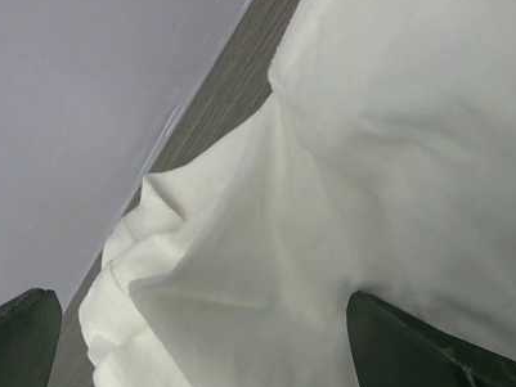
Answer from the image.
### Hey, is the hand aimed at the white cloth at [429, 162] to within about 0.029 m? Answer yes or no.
No.

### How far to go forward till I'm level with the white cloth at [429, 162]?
Projected onto the approach axis, the distance from the fingertips to the white cloth at [429, 162] comes to 1.1 cm.

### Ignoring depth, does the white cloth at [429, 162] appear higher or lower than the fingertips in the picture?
The white cloth at [429, 162] is higher in the picture.

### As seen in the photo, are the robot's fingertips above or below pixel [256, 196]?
The robot's fingertips appear below pixel [256, 196] in the photo.

